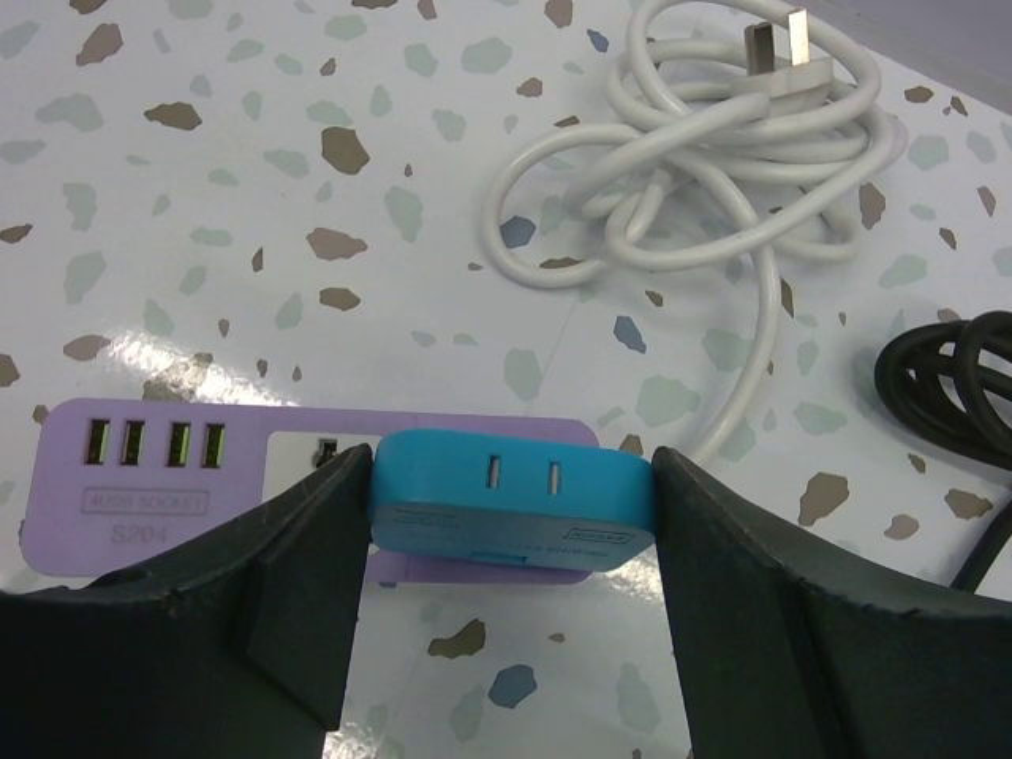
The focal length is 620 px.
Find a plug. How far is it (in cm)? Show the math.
Pixel: (796, 86)
Endpoints: (732, 84), (810, 57)
Size in pixels = sqrt((810 - 732)^2 + (84 - 57)^2) = 83 px
True size: about 2.8 cm
Depth = focal length * true size / size in pixels = 620 * 2.8 / 83 = 20.9 cm
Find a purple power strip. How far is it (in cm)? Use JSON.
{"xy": [160, 505], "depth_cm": 16.9}
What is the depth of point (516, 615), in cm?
20.3
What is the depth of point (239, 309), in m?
0.21
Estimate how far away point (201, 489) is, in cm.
17.1
